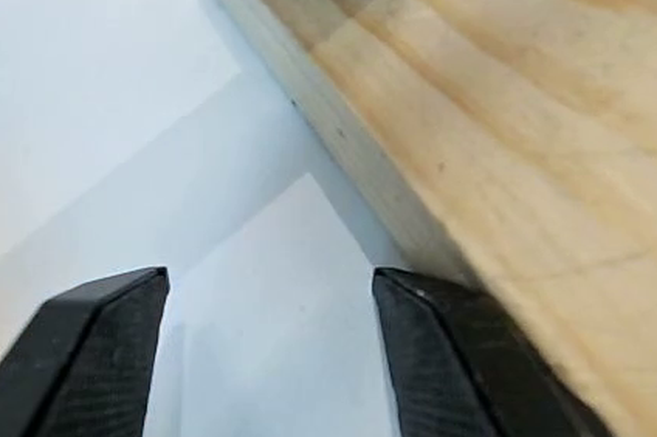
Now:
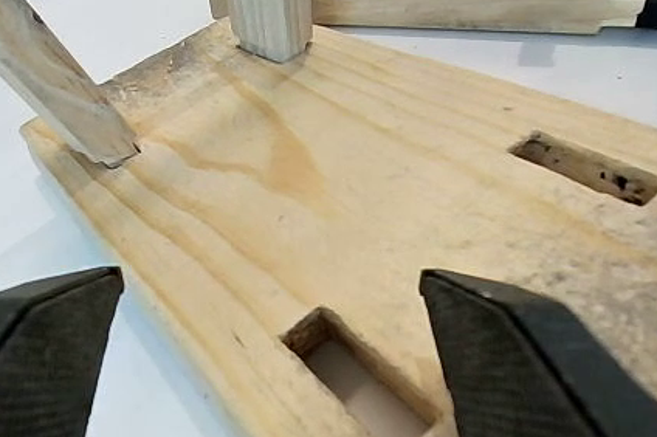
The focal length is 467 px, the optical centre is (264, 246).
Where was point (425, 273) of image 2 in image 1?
on the gripper
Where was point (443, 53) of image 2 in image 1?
out of view
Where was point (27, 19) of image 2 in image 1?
out of view
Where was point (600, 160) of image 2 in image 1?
out of view
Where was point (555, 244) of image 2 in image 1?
out of view
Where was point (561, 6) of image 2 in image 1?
out of view
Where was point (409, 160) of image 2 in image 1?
out of view
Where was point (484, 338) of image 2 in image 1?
on the gripper
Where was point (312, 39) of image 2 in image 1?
out of view
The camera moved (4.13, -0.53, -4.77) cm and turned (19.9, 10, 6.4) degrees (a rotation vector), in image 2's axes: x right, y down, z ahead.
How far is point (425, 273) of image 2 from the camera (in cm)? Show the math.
In image 1: it moves with the camera, so can't triangulate
Estimated depth: about 9.2 cm
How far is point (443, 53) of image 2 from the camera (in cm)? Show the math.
In image 1: out of view, so can't triangulate
Estimated depth: about 22.7 cm
